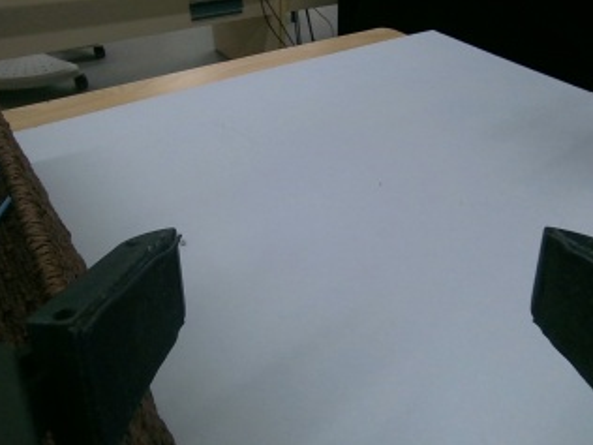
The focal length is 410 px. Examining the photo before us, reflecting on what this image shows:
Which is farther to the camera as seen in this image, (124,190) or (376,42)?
(376,42)

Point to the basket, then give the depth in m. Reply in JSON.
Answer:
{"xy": [10, 186], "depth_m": 0.151}

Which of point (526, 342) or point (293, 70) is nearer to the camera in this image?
point (526, 342)

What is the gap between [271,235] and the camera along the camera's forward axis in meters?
0.303

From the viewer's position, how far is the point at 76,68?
163.7 centimetres

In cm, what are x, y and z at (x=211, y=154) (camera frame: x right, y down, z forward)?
(-7.8, -6.2, 37.9)

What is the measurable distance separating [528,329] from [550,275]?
193 millimetres

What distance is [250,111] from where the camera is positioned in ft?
1.446

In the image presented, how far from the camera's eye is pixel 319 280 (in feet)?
0.898

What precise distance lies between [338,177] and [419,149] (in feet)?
0.323

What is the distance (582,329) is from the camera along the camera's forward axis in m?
0.078

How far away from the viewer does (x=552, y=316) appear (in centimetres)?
8.7

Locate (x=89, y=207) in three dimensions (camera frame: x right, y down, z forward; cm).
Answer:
(-15.9, -1.1, 32.0)

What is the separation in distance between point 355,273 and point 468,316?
0.254 ft

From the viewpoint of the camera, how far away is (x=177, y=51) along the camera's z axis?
203.1 cm

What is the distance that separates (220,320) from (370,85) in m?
0.370

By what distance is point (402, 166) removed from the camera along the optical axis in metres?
0.376
